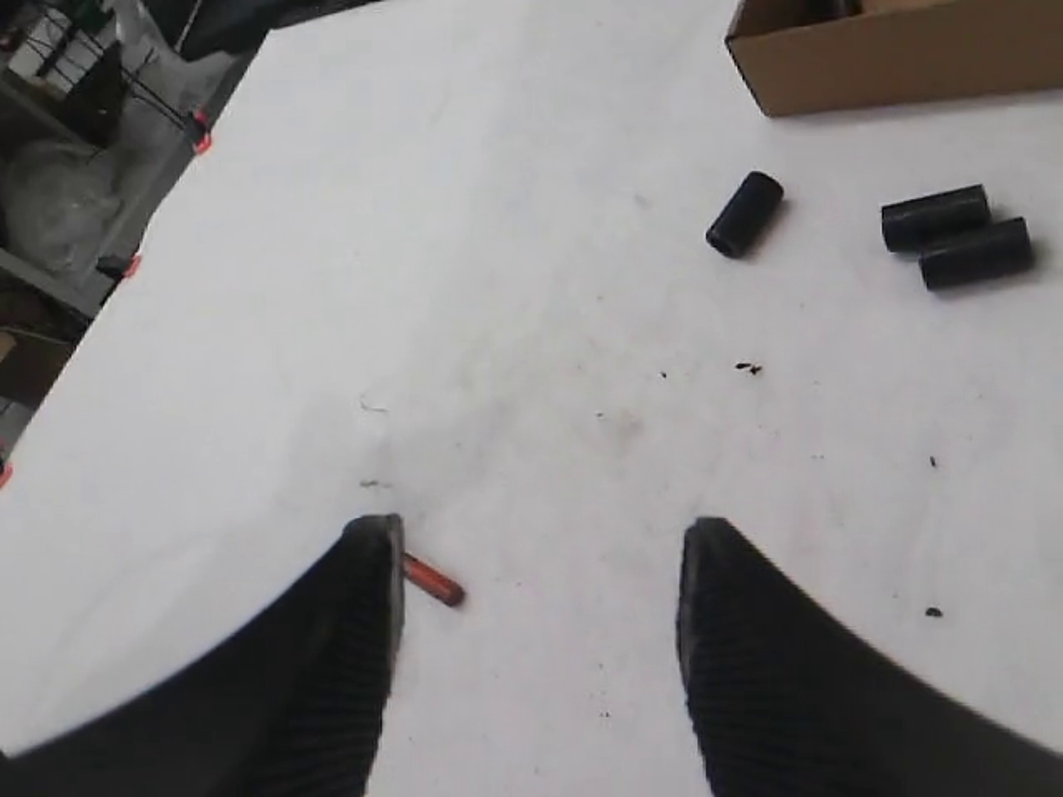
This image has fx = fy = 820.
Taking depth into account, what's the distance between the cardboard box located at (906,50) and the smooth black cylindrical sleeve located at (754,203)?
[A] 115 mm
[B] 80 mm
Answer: B
